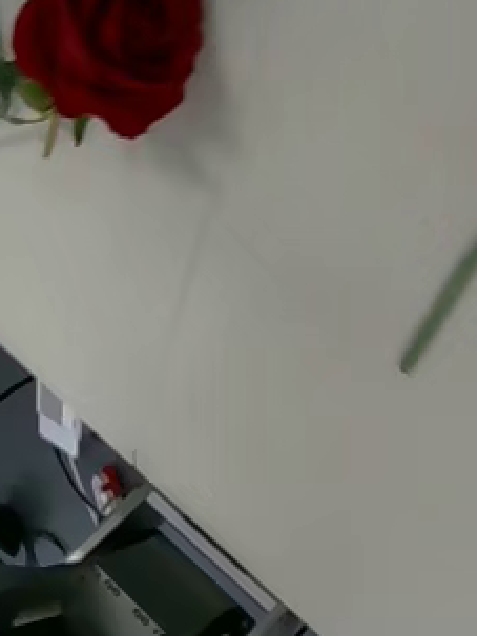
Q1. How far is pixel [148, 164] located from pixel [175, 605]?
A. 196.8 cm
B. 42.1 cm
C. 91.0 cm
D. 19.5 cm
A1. B. 42.1 cm

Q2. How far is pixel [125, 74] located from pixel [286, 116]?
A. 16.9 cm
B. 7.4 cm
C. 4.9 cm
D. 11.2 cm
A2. B. 7.4 cm

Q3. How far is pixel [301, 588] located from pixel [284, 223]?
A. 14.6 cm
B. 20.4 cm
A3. B. 20.4 cm

